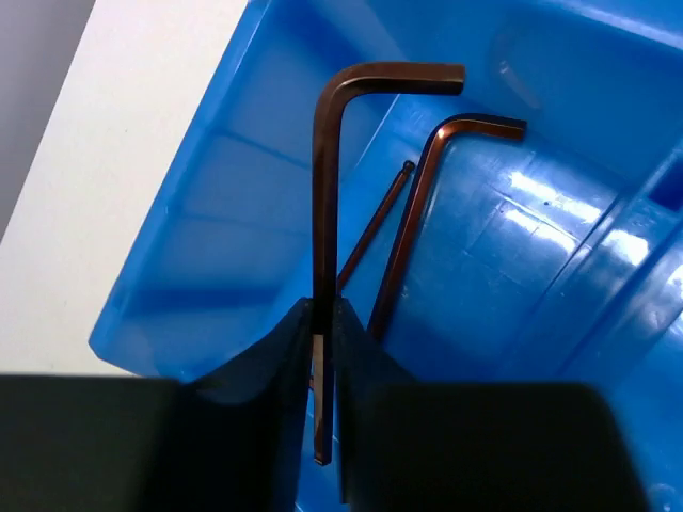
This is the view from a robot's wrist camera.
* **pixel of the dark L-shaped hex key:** [326, 204]
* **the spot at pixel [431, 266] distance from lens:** 22.4 cm
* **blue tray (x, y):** [215, 181]
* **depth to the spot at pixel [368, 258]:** 24.1 cm
